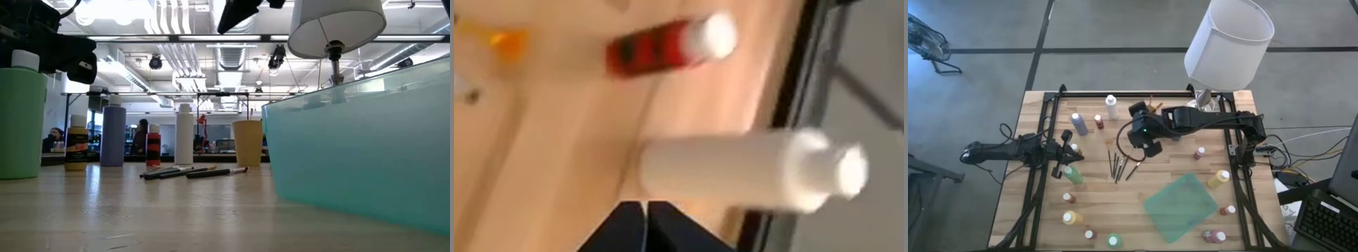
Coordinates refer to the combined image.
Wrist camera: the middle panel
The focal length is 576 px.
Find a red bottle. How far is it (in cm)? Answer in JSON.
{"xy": [668, 46], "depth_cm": 37.0}
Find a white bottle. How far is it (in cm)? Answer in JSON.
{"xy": [756, 166], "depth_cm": 34.5}
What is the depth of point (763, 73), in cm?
52.7
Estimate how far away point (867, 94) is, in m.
2.155
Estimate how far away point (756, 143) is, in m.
0.352
